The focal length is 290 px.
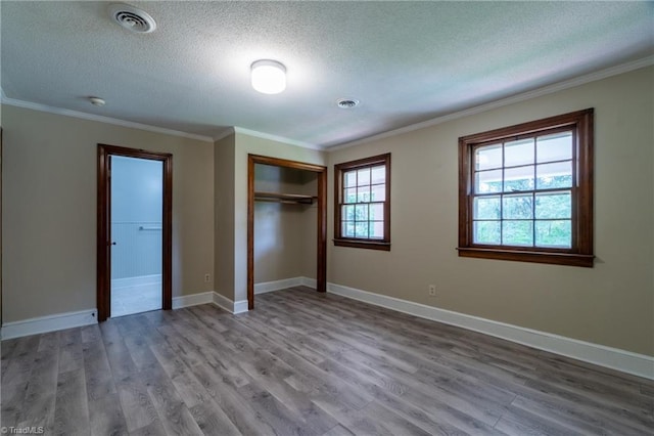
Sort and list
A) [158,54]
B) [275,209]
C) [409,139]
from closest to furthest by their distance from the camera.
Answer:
1. [158,54]
2. [409,139]
3. [275,209]

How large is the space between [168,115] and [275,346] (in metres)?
2.97

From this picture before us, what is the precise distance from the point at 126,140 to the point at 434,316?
458 centimetres

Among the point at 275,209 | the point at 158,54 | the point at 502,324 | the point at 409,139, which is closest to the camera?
the point at 158,54

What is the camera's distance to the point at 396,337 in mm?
3195

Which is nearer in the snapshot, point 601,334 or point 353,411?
point 353,411

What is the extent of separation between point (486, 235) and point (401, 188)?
1.26 metres

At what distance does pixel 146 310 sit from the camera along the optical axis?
4.09 metres

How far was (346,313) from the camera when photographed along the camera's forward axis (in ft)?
13.1

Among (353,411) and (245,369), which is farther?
(245,369)

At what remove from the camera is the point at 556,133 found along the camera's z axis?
286cm

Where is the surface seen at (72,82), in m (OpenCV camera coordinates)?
(-2.35, -1.25, 2.70)

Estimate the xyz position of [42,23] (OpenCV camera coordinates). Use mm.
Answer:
(-1841, -1259, 1897)

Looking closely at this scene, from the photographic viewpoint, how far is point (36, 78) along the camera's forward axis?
2.62 metres

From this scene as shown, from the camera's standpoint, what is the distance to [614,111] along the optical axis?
251 cm

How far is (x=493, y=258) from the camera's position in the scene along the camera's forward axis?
321cm

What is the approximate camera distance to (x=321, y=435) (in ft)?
5.67

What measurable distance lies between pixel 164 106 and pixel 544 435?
170 inches

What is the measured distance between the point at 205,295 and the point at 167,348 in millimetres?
1606

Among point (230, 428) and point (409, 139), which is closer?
point (230, 428)

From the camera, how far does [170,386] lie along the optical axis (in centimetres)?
223

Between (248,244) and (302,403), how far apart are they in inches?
99.1

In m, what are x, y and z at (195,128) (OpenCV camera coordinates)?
(-1.83, -1.24, 4.08)
